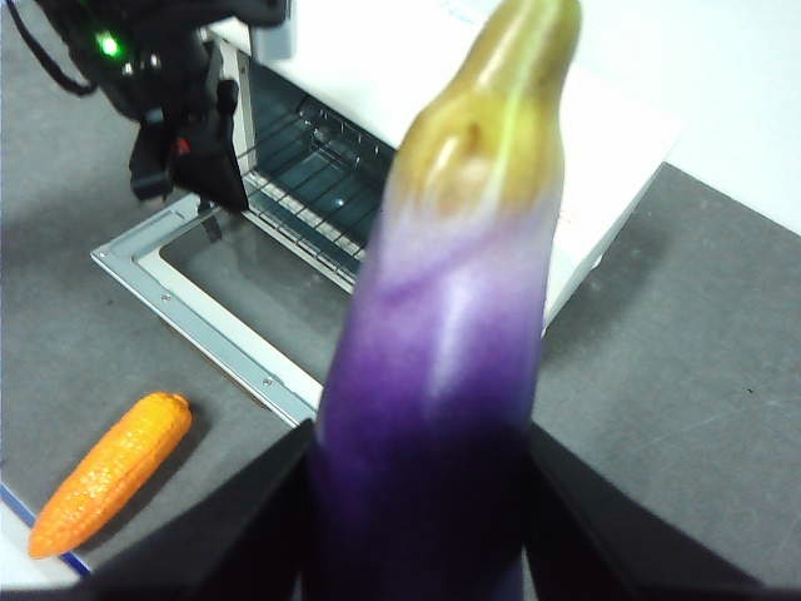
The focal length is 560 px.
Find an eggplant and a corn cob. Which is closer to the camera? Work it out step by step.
Eggplant: at (456, 339), depth ~ 8.6 cm
Corn cob: at (113, 471), depth ~ 39.7 cm
Depths: 8.6 < 39.7
Closer: eggplant
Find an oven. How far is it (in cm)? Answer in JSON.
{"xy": [610, 150], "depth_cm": 44.0}
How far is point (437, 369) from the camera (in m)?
0.085
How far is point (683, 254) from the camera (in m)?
0.686
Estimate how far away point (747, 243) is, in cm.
71.5
